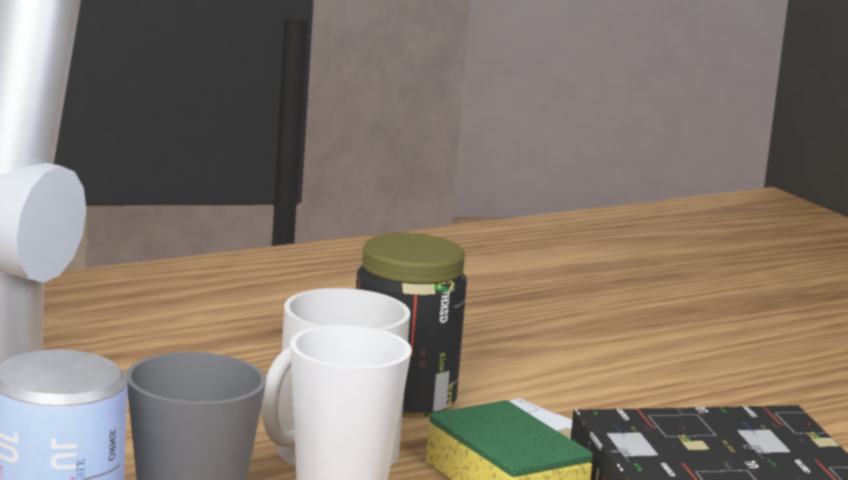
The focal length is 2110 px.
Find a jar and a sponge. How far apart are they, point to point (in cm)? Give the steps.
Jar: pixel (430, 306), depth ≈ 138.0 cm
Sponge: pixel (502, 446), depth ≈ 128.6 cm
Offset in the image plane ≈ 9.3 cm
Depth offset = 138.0 − 128.6 = 9.4 cm
Straight-line distance = √(offset in the image plane² + depth offset²) = √(9.3² + 9.4²) = 13.2 cm
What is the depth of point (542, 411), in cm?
143.5
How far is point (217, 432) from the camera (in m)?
1.173
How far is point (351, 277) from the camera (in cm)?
167.6
